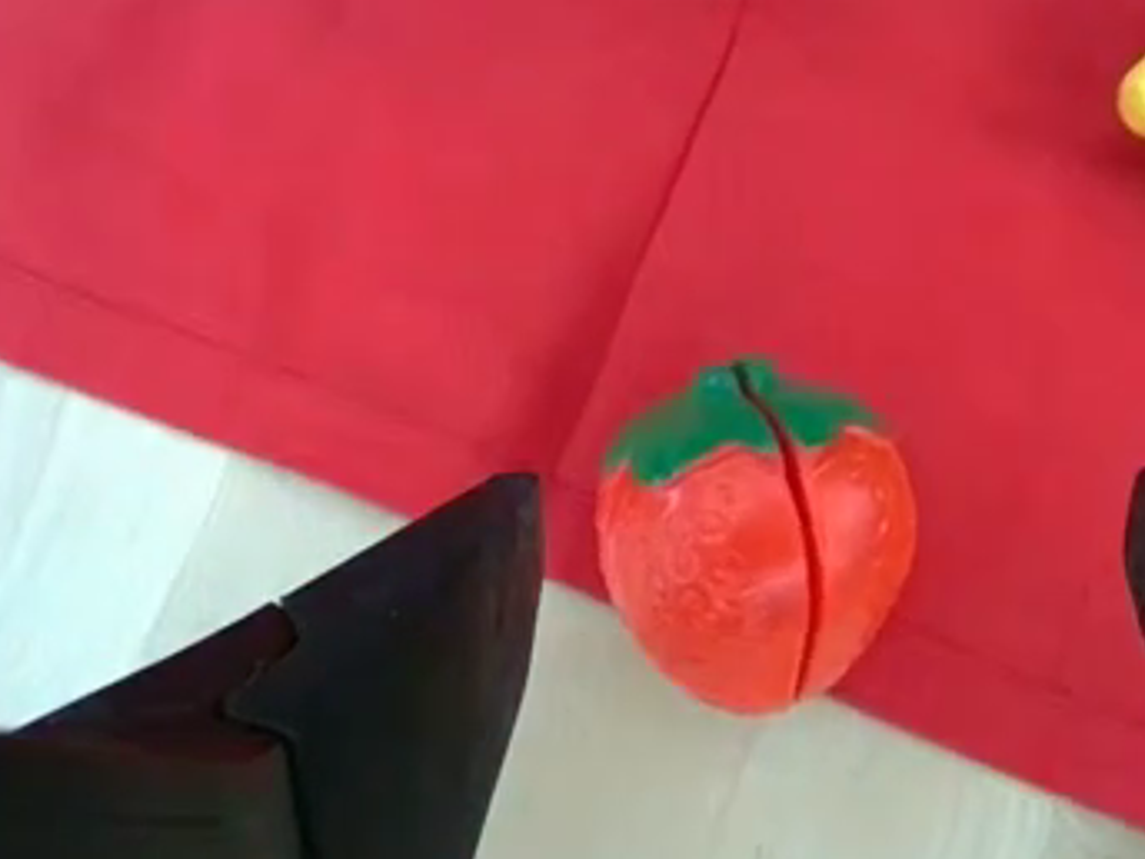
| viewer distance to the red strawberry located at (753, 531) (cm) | 13 |
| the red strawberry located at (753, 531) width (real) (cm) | 4 |
